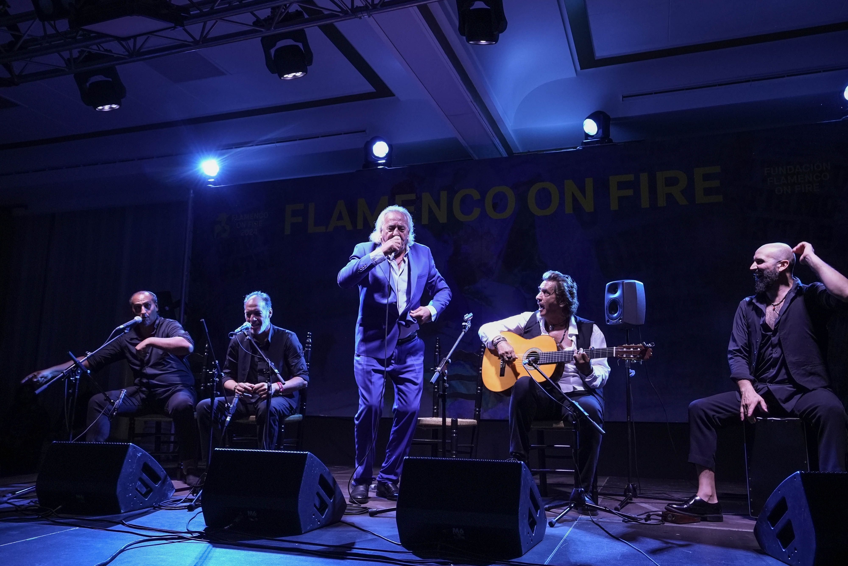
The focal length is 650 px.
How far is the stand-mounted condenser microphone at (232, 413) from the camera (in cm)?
417.6
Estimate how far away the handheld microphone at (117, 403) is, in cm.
477.7
